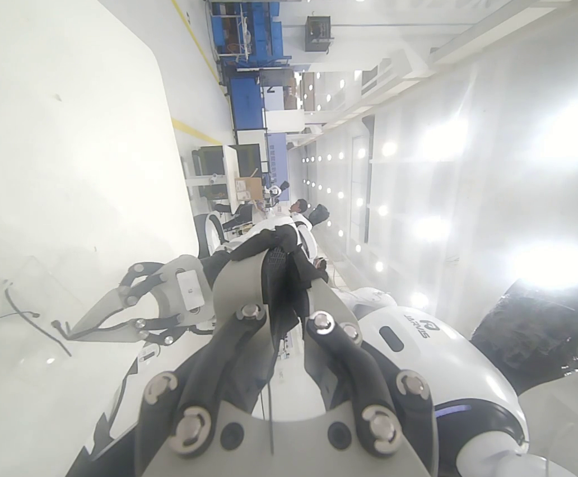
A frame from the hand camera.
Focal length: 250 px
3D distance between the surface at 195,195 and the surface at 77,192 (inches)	106.1
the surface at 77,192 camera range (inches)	14.4
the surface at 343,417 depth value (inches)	2.4
